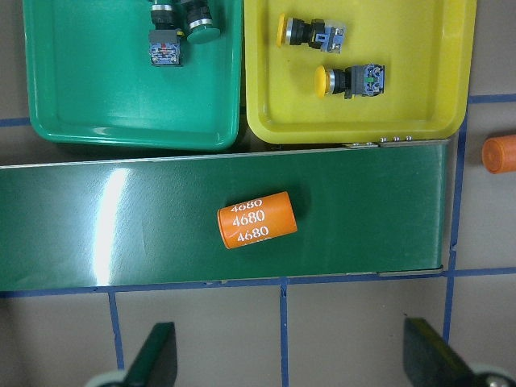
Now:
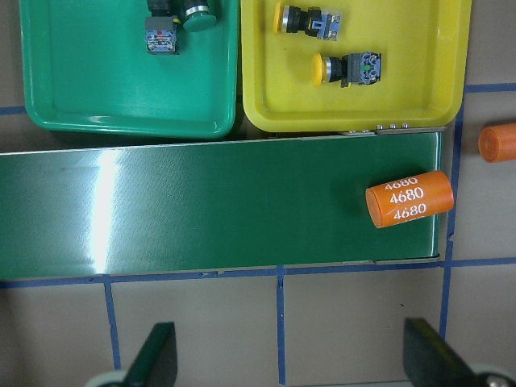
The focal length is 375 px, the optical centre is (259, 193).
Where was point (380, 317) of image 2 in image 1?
[383, 326]
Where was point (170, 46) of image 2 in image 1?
[174, 59]
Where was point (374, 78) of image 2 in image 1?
[377, 90]
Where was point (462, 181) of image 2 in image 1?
[465, 192]
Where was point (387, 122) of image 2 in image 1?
[390, 134]
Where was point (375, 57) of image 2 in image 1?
[378, 69]
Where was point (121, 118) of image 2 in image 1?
[125, 130]
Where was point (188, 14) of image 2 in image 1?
[192, 27]
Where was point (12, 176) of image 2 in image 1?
[17, 188]
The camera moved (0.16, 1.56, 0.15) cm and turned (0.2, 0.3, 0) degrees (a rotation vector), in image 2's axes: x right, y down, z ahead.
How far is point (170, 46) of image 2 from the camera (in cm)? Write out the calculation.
Match in image 1: (174, 59)
Lens distortion: small
Without the rotation = (174, 59) rotated by (-0.2, -0.3, 0) degrees = (172, 60)
Parallax in y = 60 - 46 = 14 px
Pixels from centre = 60 - 193 = -133 px
Depth = (focal length * move down - pixels from centre * move ahead) / parallax = (375 * 1.56 - (-133) * 0.15) / 14 = (585 - (-19.95)) / 14 = 604.95 / 14 = 43.2 cm
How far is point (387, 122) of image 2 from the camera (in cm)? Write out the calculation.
Match in image 1: (390, 134)
Lens distortion: small
Without the rotation = (390, 134) rotated by (-0.2, -0.3, 0) degrees = (388, 135)
Parallax in y = 135 - 122 = 13 px
Pixels from centre = 135 - 193 = -58 px
Depth = (focal length * move down - pixels from centre * move ahead) / parallax = (375 * 1.56 - (-58) * 0.15) / 13 = (585 - (-8.7)) / 13 = 593.7 / 13 = 45.7 cm
